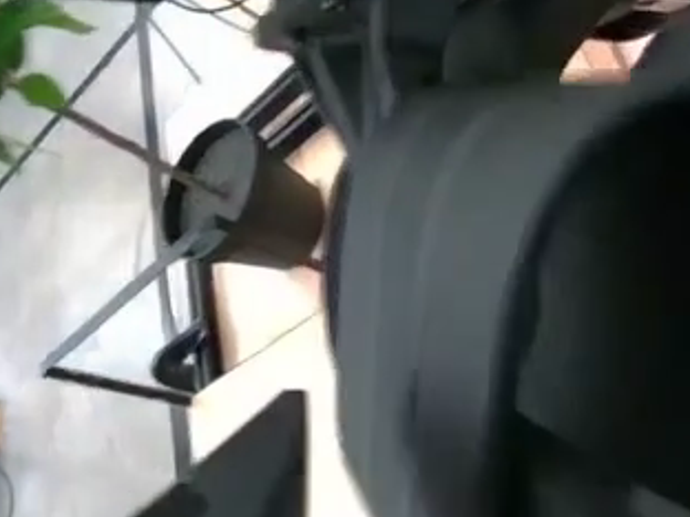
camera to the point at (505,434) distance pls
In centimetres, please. Maybe 8.5 cm.
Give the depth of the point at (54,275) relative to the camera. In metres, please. Close to 2.841 m.
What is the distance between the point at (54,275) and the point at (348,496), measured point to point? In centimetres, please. About 264.9 cm, straight-line.
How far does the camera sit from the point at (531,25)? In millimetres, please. The depth is 167 mm.
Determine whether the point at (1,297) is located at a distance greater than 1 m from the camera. yes
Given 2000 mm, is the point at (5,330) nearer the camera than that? no
